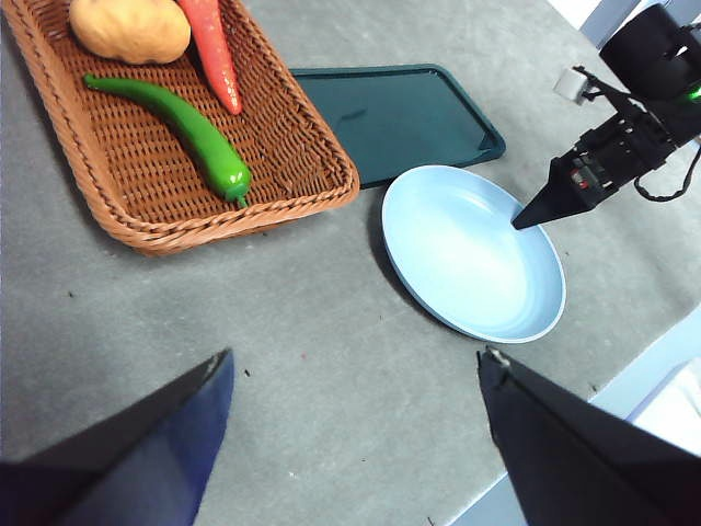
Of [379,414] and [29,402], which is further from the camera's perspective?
[379,414]

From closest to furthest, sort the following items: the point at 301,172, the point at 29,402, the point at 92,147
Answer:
1. the point at 29,402
2. the point at 92,147
3. the point at 301,172

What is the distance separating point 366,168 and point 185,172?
179 millimetres

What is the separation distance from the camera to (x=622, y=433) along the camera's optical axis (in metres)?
0.086

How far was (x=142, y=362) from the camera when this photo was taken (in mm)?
315

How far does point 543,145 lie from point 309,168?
0.395 meters

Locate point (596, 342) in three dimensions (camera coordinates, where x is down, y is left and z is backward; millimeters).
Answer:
(78, -237, -498)

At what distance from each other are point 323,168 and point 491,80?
41.8 centimetres

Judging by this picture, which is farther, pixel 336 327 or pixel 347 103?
pixel 347 103

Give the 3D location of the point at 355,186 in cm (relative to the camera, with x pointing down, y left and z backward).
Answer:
(-6.1, 0.3, -39.5)

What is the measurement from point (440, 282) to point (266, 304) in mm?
166

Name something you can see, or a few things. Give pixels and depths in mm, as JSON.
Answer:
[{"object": "brown woven wicker basket", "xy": [275, 204], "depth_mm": 344}, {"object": "slender orange-red carrot", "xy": [210, 53], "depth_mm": 439}, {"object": "rounded yellow-orange fruit", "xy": [130, 25], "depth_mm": 397}, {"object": "flat dark-green rectangular tray", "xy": [400, 116], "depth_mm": 572}, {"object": "round plate", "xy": [473, 252], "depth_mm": 495}]

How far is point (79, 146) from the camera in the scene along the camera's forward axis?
31.0 cm

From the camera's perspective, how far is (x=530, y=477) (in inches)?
4.06

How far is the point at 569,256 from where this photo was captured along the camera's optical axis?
0.559 m

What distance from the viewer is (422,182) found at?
1.632 feet

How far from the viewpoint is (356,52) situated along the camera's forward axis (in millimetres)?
616

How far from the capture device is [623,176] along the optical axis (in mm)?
430
